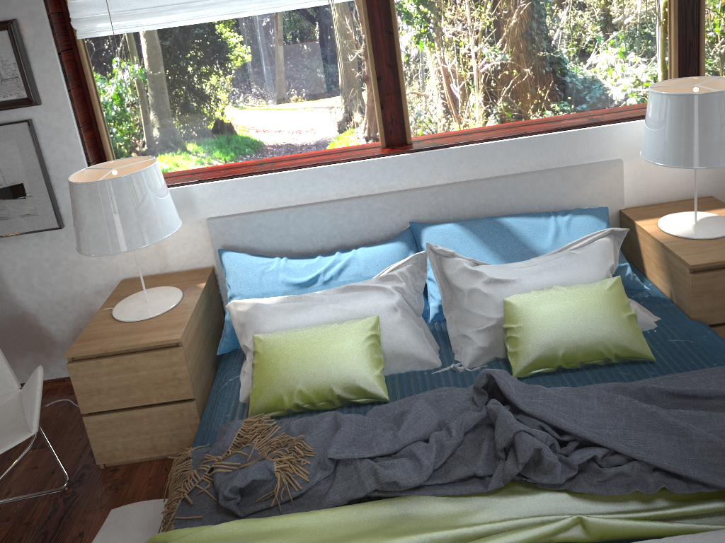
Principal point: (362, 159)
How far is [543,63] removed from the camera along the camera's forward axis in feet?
9.17

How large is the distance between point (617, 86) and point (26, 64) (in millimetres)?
2569

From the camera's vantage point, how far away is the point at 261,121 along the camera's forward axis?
2.82 meters

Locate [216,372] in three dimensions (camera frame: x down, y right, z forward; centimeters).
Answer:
(91, -62, 262)

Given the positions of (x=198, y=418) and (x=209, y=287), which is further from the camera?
(x=209, y=287)

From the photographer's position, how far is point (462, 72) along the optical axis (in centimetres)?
279

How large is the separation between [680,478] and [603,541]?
0.78 ft

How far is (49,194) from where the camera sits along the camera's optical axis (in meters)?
2.73

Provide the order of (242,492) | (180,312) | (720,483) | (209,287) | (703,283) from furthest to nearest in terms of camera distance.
(209,287), (180,312), (703,283), (242,492), (720,483)

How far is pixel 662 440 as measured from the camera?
1546 mm

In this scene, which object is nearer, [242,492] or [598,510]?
[598,510]

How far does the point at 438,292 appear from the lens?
2.53 metres

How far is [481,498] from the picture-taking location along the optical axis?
1.54 meters

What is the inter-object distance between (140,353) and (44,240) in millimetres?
900

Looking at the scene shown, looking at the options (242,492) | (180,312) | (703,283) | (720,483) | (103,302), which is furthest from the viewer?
(103,302)

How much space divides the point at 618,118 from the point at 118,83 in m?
2.24

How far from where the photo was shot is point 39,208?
2.72m

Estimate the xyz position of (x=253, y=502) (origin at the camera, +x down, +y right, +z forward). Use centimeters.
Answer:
(94, -30, 168)

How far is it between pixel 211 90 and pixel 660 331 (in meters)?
2.06

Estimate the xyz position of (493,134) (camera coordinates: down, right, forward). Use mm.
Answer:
(-113, 594, 2794)

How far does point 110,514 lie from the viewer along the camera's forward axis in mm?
2125

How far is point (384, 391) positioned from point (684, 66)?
1987 millimetres
